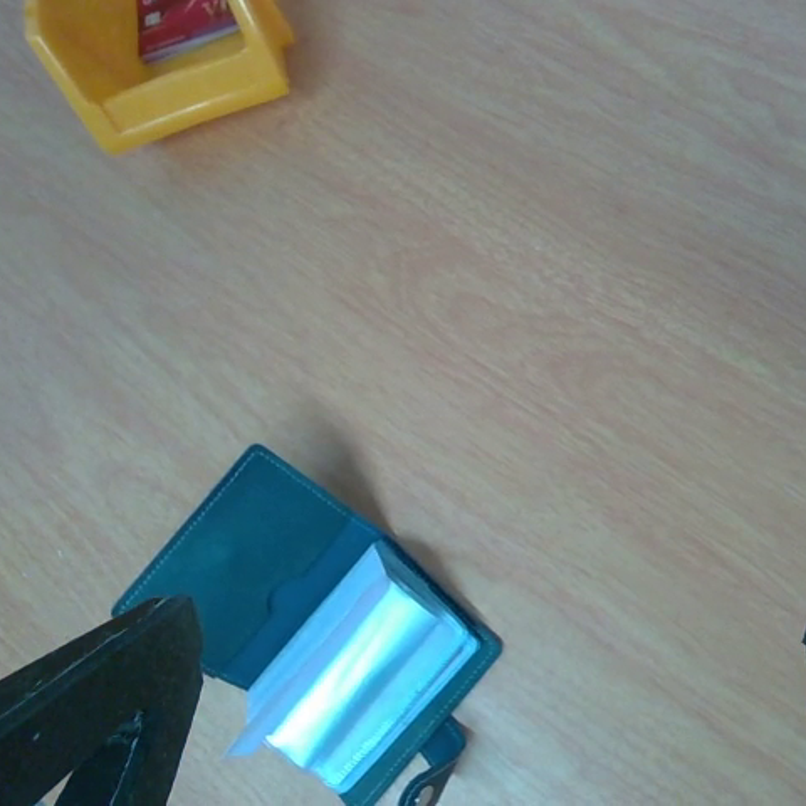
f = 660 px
the yellow bin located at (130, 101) separation from fingertips ... 0.400 metres.
left/right shift for the card holder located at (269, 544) ... Left: 0.110 metres.
tool tip to the card holder along axis ... 0.178 metres.
